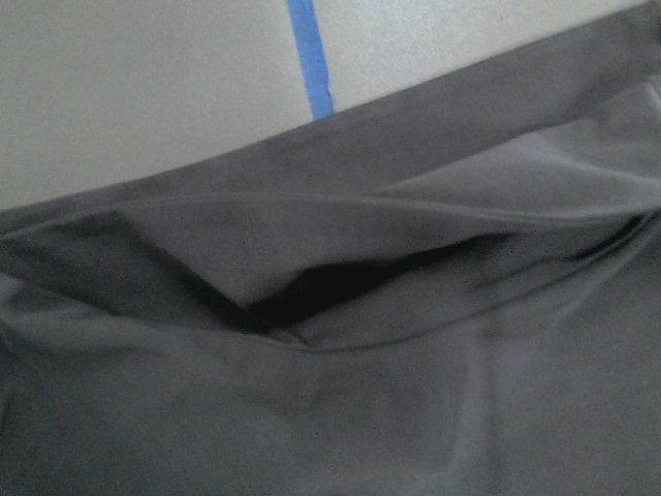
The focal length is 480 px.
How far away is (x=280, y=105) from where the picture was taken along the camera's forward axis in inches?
7.33

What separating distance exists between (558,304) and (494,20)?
11.6 cm

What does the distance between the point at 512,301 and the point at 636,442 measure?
75 millimetres

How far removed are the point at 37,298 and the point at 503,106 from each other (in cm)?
19.2

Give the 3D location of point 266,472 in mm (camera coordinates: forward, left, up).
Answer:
(175, 24, -83)

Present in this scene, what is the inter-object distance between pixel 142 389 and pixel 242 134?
0.102 meters

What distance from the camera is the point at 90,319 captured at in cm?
17.5

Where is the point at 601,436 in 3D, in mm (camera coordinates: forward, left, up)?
(188, -106, -75)

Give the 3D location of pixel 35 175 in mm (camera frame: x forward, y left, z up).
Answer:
(180, 112, 27)

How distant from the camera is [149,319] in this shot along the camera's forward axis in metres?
0.178

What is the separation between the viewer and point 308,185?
18.4cm

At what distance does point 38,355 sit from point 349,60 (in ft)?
0.530

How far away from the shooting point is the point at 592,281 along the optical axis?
0.620 feet

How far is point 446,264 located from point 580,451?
0.090 metres

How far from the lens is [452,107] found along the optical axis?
0.189 meters

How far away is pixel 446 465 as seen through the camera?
18.2cm

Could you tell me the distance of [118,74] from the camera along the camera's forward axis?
0.183 meters

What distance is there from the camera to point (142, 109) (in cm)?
18.3
